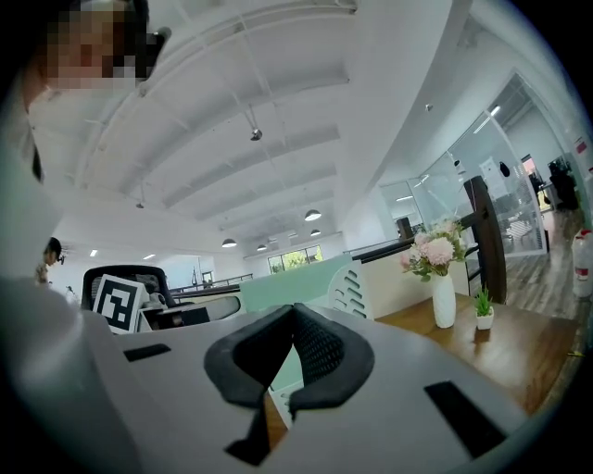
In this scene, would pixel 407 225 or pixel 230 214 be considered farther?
pixel 230 214

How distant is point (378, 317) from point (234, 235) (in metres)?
6.346

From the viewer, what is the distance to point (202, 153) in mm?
2385

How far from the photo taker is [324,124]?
2.519m

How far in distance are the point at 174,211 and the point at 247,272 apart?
12.281 ft

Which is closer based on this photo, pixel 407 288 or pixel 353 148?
pixel 407 288

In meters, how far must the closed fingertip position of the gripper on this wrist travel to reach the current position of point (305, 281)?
0.143

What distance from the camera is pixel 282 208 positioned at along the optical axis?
542.8 centimetres

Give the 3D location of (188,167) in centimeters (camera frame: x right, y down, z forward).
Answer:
(-247.9, -154.6, 257.0)

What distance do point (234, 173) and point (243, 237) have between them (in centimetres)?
367.0

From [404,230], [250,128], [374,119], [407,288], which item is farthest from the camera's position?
[250,128]

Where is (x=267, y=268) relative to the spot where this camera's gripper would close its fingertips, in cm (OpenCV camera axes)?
(-133.5, 152.7, 621.0)

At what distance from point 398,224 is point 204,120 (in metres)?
3.609

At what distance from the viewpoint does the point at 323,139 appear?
9.410 feet

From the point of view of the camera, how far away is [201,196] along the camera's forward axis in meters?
3.622

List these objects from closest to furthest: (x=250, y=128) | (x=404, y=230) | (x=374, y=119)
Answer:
(x=374, y=119) < (x=404, y=230) < (x=250, y=128)

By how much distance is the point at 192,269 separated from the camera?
4870 mm

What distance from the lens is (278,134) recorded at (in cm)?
256.9

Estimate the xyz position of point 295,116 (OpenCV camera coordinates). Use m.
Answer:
(-0.021, -2.252, 2.201)

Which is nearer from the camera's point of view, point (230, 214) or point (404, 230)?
point (404, 230)

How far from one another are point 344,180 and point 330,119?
1661 millimetres

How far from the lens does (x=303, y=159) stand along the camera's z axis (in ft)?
11.254

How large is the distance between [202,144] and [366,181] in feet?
10.921

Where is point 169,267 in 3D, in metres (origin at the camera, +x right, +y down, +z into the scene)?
(-5.182, 1.350, 4.461)

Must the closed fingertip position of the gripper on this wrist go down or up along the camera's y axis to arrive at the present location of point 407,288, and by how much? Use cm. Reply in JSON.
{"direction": "down", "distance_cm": 18.9}

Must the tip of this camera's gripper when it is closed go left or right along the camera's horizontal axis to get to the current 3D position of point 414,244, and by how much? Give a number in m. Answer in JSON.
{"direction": "right", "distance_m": 0.403}

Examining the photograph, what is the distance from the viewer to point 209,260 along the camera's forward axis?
520.8cm
